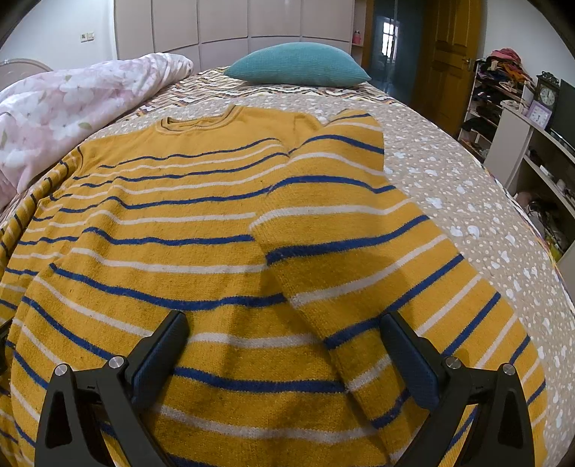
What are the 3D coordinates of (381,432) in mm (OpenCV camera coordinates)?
(39, 81, 63)

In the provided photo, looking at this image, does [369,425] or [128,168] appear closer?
[369,425]

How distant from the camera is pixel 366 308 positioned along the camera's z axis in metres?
0.094

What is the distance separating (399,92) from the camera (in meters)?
2.458

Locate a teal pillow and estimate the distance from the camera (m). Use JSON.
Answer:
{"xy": [300, 66], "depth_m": 0.530}

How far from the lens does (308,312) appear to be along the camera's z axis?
0.277ft

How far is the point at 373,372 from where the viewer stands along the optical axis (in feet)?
0.244

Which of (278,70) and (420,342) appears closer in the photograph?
(420,342)

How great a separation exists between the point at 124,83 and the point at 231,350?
2.687ft

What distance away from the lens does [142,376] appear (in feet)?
0.190

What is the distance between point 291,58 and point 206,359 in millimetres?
712

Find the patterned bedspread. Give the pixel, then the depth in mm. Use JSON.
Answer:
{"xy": [458, 197], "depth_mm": 191}

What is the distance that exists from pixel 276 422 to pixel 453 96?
2.741 meters

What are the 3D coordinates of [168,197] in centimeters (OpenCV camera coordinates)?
(-9.6, -3.0, 16.8)

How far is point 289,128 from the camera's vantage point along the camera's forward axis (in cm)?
25.6

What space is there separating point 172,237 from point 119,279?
0.150 ft

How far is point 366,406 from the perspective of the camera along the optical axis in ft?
0.217

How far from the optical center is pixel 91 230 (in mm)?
132

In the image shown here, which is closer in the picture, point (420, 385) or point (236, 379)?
point (420, 385)

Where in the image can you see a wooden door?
(450, 50)
